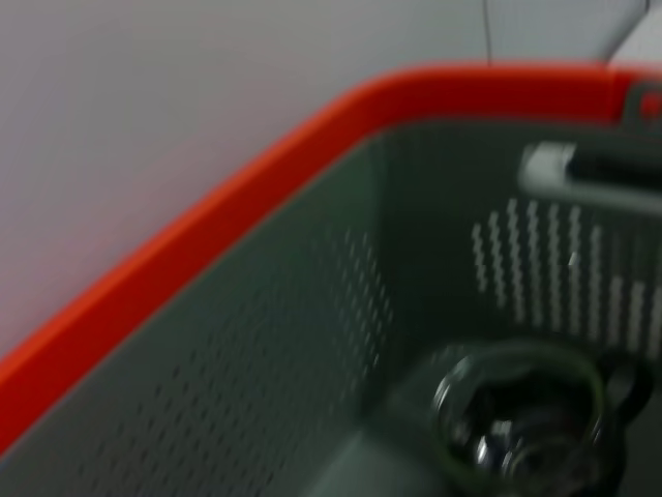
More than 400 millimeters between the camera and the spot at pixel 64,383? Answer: no
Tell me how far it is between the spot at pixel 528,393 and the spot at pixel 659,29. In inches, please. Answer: About 20.6 inches.
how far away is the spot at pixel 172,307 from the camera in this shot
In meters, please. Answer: It's 0.252 meters away.
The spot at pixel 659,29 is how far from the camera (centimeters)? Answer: 65.1 centimeters.
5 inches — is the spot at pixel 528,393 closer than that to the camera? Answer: no
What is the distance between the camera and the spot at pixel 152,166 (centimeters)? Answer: 26.5 centimeters.
